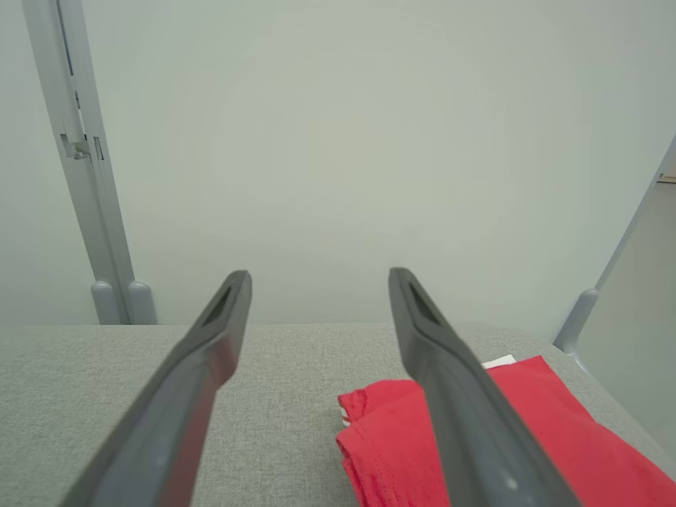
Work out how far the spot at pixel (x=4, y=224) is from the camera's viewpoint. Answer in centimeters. 53.7 cm
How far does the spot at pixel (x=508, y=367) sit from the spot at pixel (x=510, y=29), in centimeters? 48.2 cm
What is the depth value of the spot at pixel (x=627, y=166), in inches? 25.9 in
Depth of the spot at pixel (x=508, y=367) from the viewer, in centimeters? 30.0 cm
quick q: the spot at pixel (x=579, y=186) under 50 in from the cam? Yep
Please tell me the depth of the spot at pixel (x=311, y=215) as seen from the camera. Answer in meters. 0.606 m
